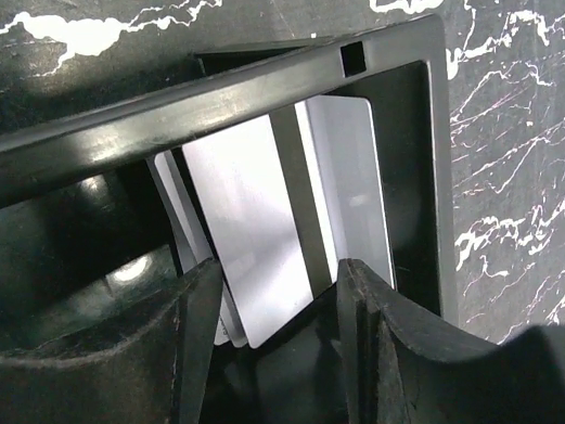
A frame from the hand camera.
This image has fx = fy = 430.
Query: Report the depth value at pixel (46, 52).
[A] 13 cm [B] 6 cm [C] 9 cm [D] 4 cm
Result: [A] 13 cm
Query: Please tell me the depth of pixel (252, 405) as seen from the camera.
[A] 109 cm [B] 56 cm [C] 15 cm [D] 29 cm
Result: [C] 15 cm
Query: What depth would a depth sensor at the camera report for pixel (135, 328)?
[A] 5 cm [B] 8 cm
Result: [B] 8 cm
